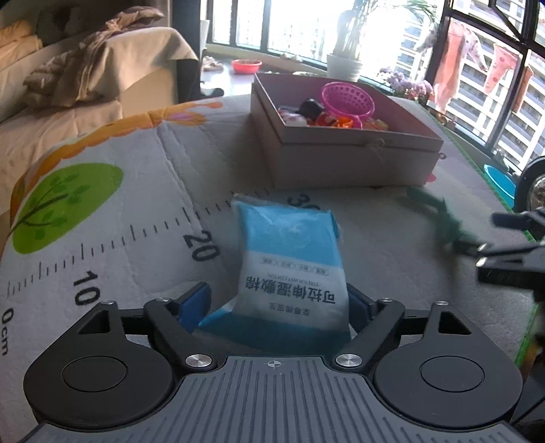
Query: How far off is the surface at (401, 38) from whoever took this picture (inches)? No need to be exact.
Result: 59 inches
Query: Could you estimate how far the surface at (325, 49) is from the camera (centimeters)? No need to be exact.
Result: 215 centimeters
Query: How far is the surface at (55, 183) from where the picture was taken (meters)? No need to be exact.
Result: 0.22 meters
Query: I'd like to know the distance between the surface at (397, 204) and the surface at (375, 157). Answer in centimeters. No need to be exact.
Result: 6 centimeters
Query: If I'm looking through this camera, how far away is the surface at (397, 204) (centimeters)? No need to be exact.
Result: 25 centimeters
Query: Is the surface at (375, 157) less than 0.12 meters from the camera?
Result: No
